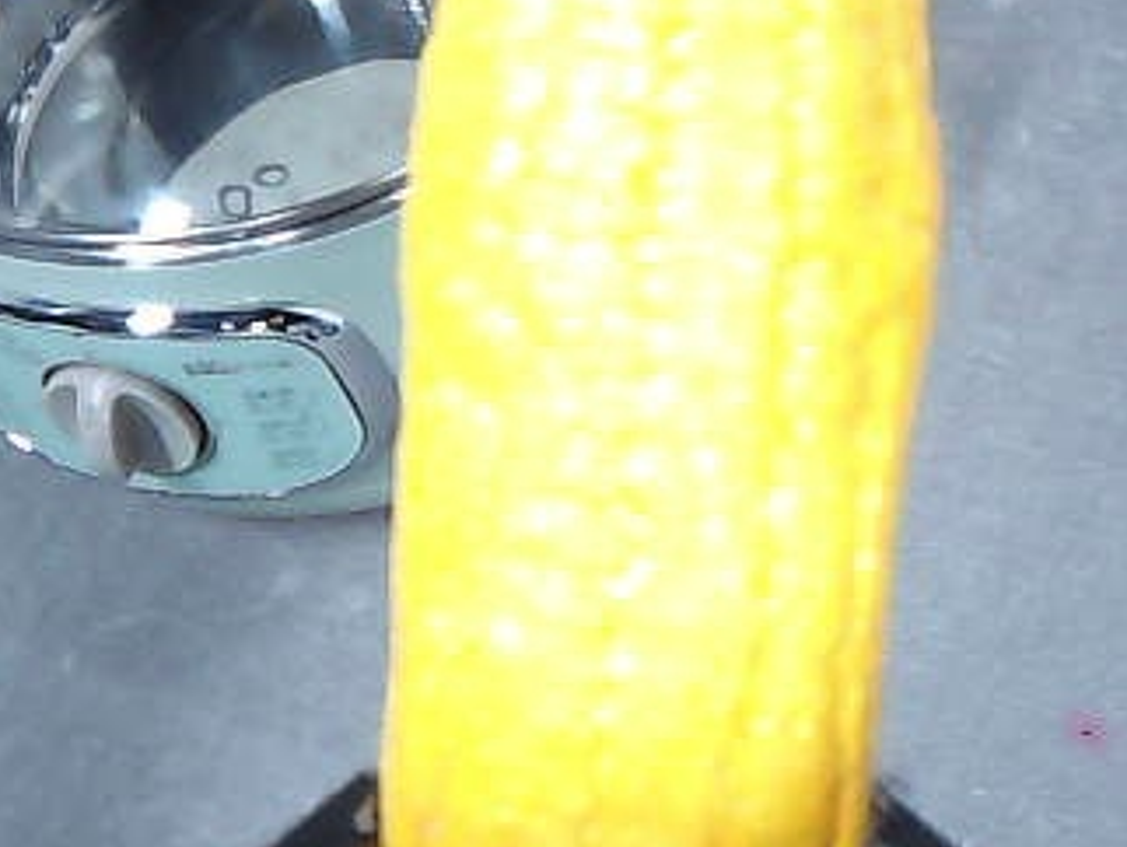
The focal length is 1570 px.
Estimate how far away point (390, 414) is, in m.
0.406
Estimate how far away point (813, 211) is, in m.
0.098
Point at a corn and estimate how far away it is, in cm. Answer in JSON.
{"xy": [656, 449], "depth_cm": 9.8}
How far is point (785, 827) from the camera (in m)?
0.103
